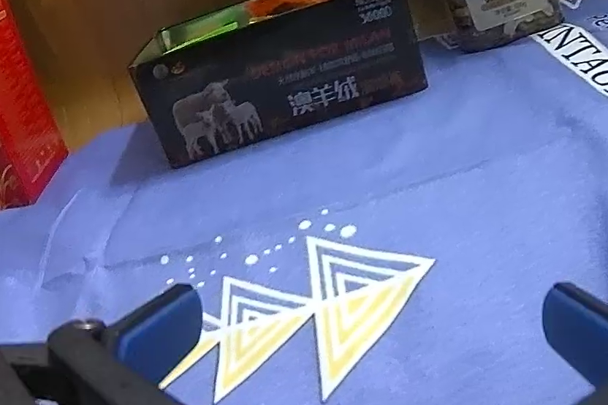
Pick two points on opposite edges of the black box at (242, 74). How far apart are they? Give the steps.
Physical size ~ 20.3 cm
Endpoints: (145, 106), (413, 21)
Size in the image = sqrt((413 - 145)**2 + (106 - 21)**2) = 281 px
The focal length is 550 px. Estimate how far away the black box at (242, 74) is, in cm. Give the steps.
Distance from the camera = focal length * physical size / size in the image = 550 * 20.3 / 281 = 39.7 cm
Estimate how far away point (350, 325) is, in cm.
22.1
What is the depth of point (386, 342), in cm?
20.9
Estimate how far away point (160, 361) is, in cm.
10.7
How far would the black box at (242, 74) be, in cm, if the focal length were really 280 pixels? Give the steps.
Distance from the camera = focal length * physical size / size in the image = 280 * 20.3 / 281 = 20.2 cm
